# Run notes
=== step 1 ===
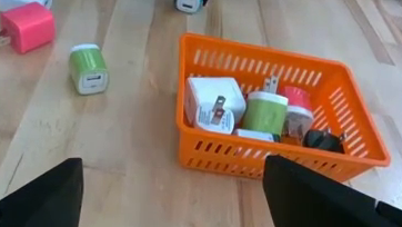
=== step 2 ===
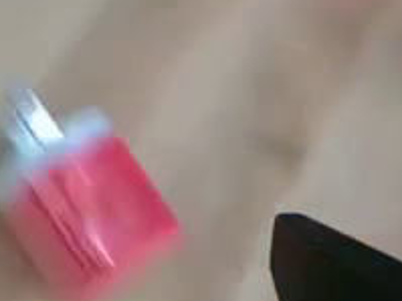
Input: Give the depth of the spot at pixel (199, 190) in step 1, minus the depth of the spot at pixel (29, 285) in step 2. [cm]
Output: 12cm
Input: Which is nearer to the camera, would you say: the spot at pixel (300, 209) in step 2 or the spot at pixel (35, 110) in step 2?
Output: The spot at pixel (35, 110) in step 2
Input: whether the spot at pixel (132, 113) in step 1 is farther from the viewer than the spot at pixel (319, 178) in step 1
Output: Yes
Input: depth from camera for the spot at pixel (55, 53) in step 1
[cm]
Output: 34cm
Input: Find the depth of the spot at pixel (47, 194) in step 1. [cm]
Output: 8cm
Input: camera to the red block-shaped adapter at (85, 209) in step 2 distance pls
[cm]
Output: 14cm
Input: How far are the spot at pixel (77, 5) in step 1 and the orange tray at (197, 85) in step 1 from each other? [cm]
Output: 19cm
